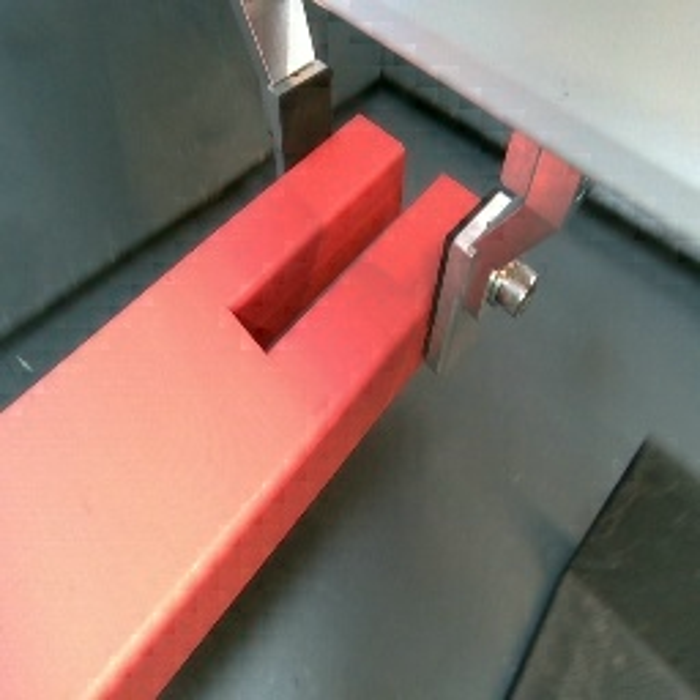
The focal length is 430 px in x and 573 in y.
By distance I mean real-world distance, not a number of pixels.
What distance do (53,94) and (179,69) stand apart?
0.058m

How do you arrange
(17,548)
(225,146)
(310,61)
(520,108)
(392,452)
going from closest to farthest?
1. (520,108)
2. (17,548)
3. (310,61)
4. (392,452)
5. (225,146)

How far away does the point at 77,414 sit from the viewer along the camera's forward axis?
0.104 metres

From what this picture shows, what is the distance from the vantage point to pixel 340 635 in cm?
13.5

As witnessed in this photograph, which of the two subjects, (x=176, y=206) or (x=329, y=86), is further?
(x=176, y=206)

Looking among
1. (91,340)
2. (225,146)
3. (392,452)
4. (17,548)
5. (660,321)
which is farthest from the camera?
(225,146)

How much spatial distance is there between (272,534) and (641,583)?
4.42 inches

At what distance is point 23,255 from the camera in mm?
182

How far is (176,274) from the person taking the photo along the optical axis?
0.410 ft

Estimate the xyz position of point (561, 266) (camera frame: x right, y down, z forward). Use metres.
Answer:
(0.112, -0.033, 0.218)

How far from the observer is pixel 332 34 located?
26.6cm

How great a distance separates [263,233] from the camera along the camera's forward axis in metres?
0.135

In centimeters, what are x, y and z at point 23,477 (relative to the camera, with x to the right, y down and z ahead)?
(-7.3, 2.1, 9.7)

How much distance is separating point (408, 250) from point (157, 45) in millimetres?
164

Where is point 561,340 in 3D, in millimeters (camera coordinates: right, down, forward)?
(101, -4, 195)

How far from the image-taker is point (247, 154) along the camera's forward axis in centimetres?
23.7

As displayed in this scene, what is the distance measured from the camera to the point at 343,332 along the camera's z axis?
0.118m

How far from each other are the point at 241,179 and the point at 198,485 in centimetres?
17.3

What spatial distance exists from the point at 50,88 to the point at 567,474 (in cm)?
24.8

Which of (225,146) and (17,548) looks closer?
(17,548)

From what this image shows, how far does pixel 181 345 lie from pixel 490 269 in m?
0.082

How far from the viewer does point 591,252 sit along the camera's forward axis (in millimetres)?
223

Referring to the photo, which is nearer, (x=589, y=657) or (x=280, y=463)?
(x=280, y=463)
